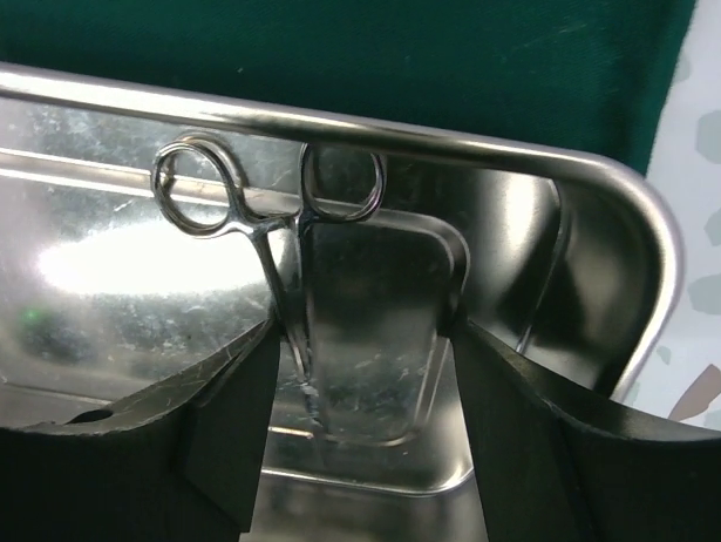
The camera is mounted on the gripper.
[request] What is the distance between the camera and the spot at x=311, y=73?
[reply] Depth: 118 mm.
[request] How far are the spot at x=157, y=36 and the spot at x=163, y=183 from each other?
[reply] The distance is about 39 mm.
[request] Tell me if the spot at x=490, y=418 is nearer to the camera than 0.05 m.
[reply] No.
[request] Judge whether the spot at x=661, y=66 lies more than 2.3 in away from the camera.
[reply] Yes.
